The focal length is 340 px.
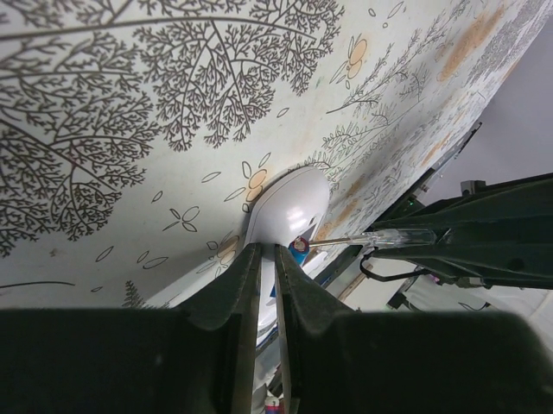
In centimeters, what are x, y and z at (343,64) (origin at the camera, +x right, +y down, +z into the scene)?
(2.7, -5.4, 12.4)

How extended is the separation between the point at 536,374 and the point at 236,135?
89mm

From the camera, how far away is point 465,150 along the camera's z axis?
2.249ft

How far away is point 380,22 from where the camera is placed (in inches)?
4.91

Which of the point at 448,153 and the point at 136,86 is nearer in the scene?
the point at 136,86

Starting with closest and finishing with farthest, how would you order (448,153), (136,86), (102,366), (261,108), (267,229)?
(102,366)
(136,86)
(261,108)
(267,229)
(448,153)

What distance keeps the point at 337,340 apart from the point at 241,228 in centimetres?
11.4

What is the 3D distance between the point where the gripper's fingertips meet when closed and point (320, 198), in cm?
3.4

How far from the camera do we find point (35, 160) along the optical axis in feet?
0.204

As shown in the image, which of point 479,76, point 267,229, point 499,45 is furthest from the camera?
point 479,76

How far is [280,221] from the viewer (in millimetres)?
139

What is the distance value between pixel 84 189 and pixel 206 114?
35 mm

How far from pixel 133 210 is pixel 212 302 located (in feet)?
0.107

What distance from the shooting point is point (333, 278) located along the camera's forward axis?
0.488m

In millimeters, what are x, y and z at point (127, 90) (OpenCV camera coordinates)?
(-28, -24, 67)

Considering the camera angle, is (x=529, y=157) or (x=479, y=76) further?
(x=529, y=157)

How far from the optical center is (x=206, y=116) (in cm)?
8.8

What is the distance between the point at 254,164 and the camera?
12.3 centimetres

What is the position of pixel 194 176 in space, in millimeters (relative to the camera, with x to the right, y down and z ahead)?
(-22, -10, 101)

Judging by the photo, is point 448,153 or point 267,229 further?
point 448,153

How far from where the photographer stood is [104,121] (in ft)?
0.221

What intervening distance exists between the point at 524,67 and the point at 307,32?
2.059 ft

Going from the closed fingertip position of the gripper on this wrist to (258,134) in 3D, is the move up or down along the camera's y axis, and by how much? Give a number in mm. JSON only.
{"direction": "up", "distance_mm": 43}

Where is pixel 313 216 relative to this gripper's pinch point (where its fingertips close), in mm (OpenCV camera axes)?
(21, -15, 2)

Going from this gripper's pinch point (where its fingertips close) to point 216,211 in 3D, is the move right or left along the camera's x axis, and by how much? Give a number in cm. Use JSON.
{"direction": "left", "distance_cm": 1.8}

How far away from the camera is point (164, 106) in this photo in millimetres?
76
